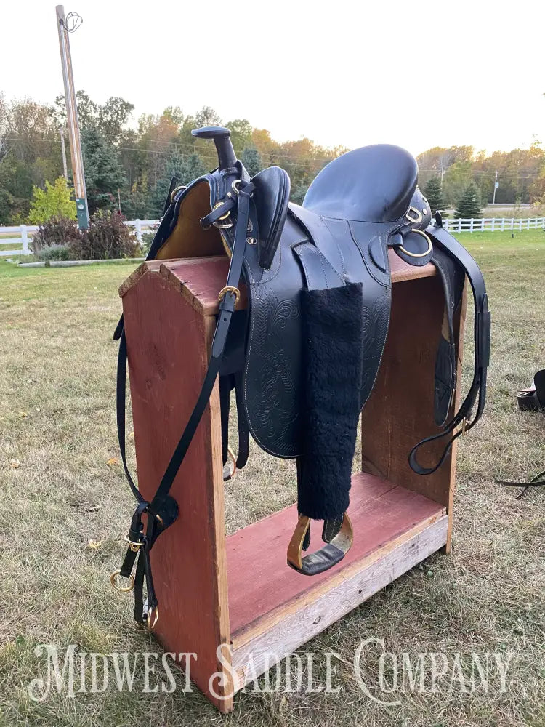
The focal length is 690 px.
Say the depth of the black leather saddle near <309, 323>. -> roughly 130 centimeters
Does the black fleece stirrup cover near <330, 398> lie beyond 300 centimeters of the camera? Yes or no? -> no
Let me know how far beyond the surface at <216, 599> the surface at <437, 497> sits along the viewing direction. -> roughly 61 centimeters
